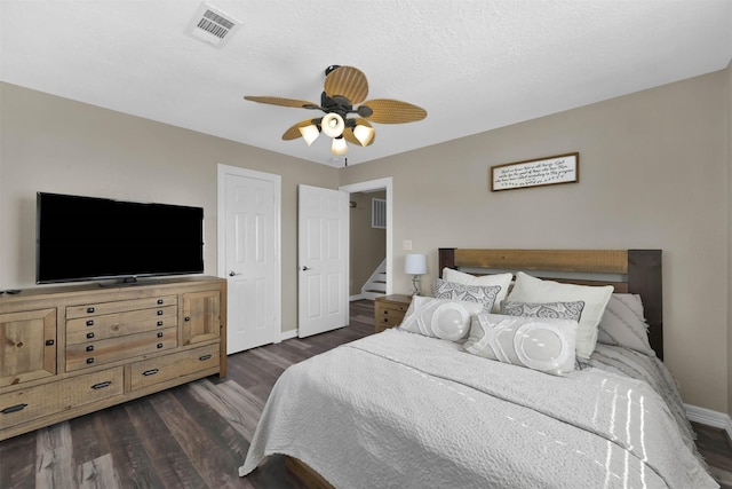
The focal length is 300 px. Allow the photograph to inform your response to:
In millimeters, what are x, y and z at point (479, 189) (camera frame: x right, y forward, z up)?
(1205, 3172, 581)

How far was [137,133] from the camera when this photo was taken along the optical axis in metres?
2.82

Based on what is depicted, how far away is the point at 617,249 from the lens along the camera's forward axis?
2.40 meters

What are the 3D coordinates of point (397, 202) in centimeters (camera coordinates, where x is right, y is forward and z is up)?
(41, 388, 55)

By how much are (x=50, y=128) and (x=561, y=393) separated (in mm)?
3918

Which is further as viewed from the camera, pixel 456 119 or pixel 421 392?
pixel 456 119

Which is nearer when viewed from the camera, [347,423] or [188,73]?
[347,423]

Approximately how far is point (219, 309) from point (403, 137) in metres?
2.63

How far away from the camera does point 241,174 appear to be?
354 centimetres

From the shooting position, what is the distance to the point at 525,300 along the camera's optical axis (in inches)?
87.2

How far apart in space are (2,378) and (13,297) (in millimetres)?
510

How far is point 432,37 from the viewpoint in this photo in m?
1.73

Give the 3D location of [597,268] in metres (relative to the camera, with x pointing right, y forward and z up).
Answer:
(1.87, 2.42, -0.19)

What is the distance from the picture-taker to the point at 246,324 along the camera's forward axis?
358cm

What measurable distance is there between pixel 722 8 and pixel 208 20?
265 centimetres

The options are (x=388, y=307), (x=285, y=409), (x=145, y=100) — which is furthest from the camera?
(x=388, y=307)

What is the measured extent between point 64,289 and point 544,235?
406cm

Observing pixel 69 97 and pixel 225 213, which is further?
pixel 225 213

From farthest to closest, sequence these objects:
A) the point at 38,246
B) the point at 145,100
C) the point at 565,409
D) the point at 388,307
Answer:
the point at 388,307, the point at 145,100, the point at 38,246, the point at 565,409

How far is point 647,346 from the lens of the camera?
201 cm

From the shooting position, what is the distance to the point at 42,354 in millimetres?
2037

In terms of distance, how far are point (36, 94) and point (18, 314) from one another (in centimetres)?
170

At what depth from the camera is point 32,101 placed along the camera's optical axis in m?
2.33
